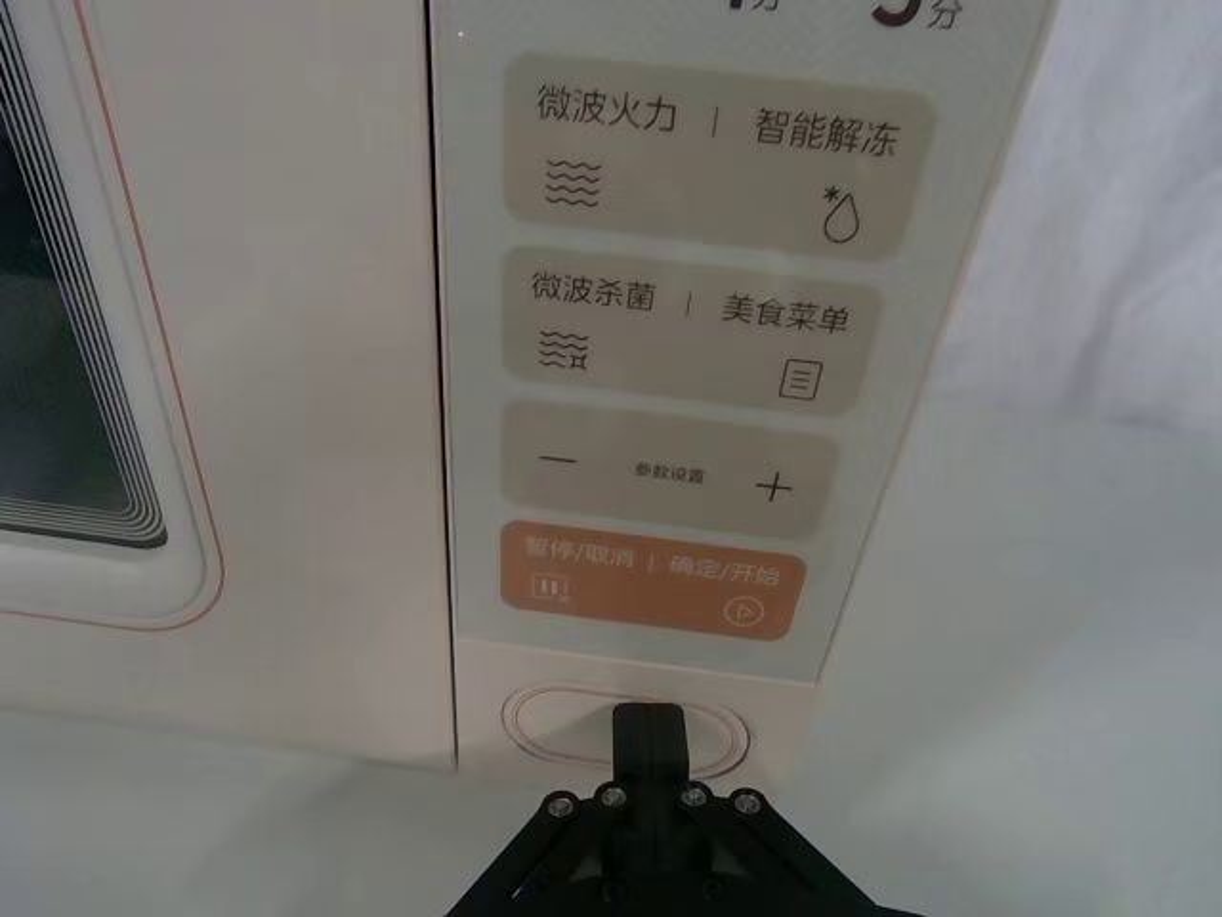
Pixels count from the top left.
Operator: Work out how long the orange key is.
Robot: 5.8 cm end to end.
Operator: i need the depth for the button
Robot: Roughly 17.4 cm from the viewpoint.
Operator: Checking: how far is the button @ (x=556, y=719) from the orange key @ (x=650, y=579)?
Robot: I'd say 5.0 cm.
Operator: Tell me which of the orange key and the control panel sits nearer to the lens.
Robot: the control panel
